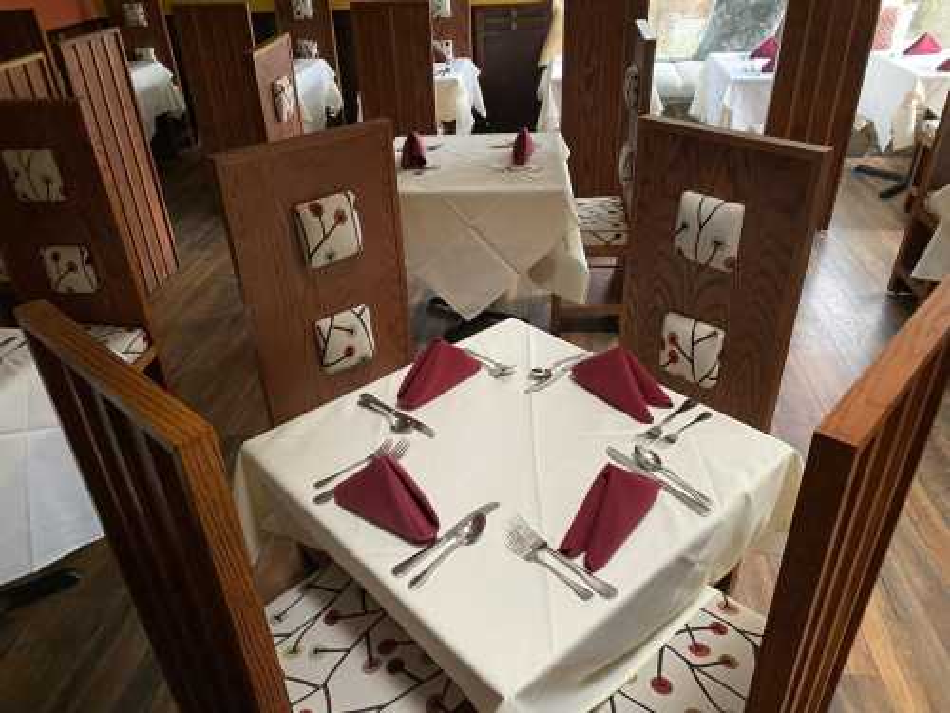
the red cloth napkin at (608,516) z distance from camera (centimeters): 174.7
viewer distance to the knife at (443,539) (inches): 68.9
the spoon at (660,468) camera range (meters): 1.877
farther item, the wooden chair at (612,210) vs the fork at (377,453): wooden chair
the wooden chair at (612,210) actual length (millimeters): 1051
